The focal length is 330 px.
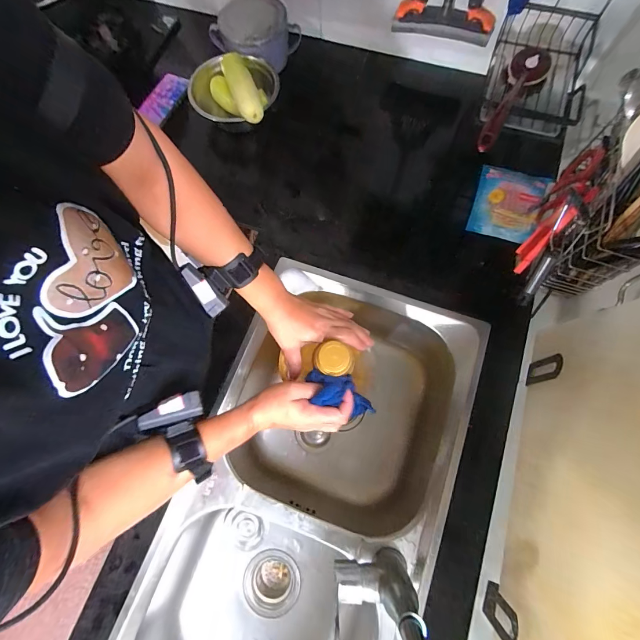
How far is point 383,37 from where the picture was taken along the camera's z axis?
2.478 ft

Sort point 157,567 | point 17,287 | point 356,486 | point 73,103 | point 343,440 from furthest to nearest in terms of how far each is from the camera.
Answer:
point 343,440 > point 356,486 > point 157,567 > point 73,103 > point 17,287

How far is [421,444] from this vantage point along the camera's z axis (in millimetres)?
652

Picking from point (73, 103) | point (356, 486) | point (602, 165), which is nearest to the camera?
point (73, 103)

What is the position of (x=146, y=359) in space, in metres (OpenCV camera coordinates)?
(-0.196, 0.044, 0.374)

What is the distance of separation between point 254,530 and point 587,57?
1.13 m

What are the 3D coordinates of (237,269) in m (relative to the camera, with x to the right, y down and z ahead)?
(-0.099, -0.061, 0.396)

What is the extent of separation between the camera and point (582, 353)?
34.9 cm

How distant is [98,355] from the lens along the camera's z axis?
25.8 cm

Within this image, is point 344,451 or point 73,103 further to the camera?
point 344,451

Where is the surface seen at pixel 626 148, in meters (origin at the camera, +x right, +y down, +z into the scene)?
(0.345, -0.192, 0.372)

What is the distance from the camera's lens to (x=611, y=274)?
409 millimetres

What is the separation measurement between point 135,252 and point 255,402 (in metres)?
0.21

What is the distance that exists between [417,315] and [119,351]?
467 millimetres

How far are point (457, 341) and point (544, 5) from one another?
25.48 inches

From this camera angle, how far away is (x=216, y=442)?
15.34 inches

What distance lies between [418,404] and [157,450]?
1.666ft

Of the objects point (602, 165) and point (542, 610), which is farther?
point (602, 165)

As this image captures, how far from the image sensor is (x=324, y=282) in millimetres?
615

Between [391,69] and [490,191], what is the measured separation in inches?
17.17

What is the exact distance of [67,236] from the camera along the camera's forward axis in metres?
0.23

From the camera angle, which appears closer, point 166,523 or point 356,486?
point 166,523

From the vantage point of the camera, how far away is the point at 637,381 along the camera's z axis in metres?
0.29
